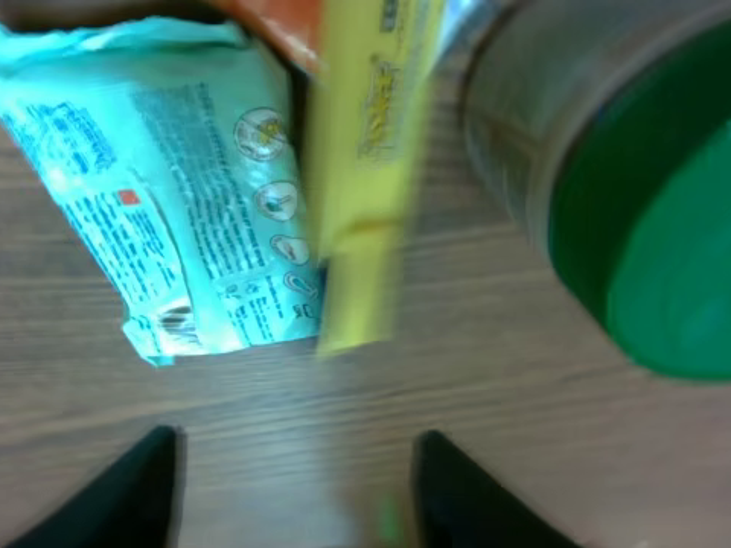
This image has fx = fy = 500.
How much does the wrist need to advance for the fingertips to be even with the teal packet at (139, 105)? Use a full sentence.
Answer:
Depth-wise, along the approach, the teal packet at (139, 105) lies in front of the fingers by 5.5 cm.
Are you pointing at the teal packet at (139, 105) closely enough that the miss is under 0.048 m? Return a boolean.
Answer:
False
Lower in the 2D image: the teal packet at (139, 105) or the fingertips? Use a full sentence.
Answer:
The fingertips are lower in the 2D image.
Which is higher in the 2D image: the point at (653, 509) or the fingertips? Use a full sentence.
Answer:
In the 2D image, the fingertips appear higher than the point at (653, 509).
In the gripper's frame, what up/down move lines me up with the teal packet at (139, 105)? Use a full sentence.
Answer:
The up/down offset of the teal packet at (139, 105) from the tool axis, in the gripper frame, is 5.8 cm up.
